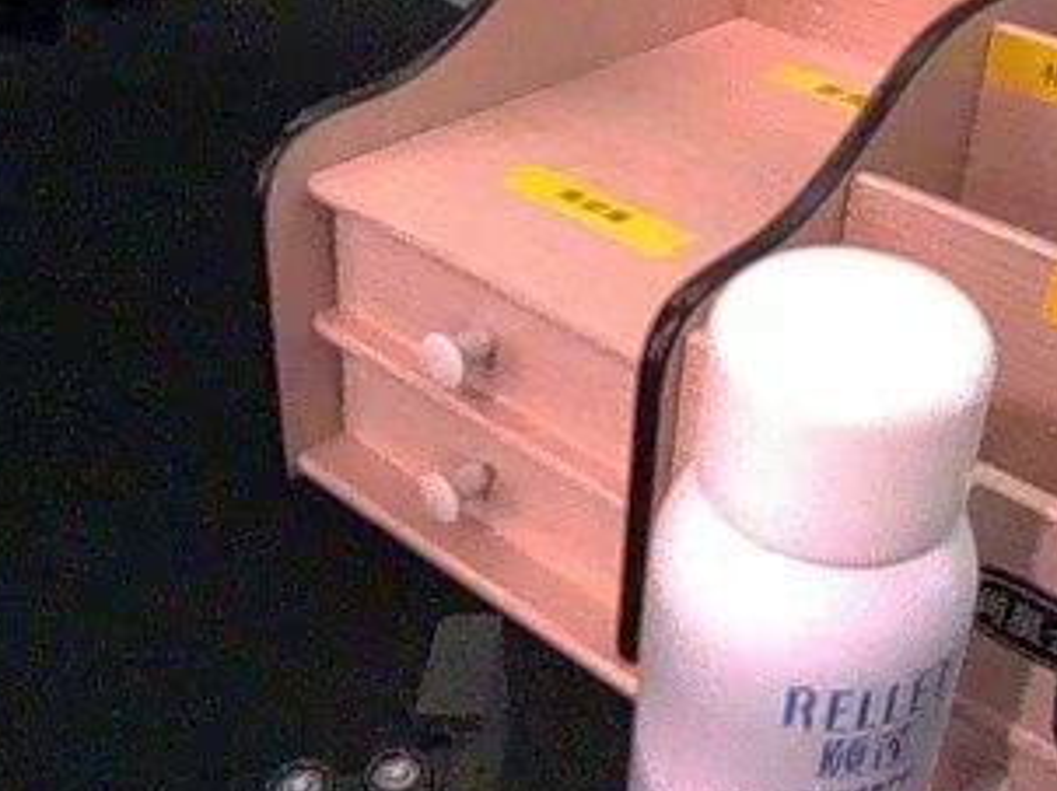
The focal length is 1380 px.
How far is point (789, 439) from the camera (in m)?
0.161
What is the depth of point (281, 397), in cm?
33.8
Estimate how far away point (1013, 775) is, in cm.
25.5
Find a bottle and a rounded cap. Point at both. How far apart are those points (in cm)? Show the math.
Bottle: at (810, 596), depth ≈ 16.7 cm
Rounded cap: at (848, 379), depth ≈ 16.0 cm
Offset in the image plane ≈ 2.7 cm
Depth offset = 16.7 - 16.0 = 0.7 cm
Straight-line distance = sqrt(offset in the image plane^2 + depth offset^2) = sqrt(2.7^2 + 0.7^2) = 2.8 cm
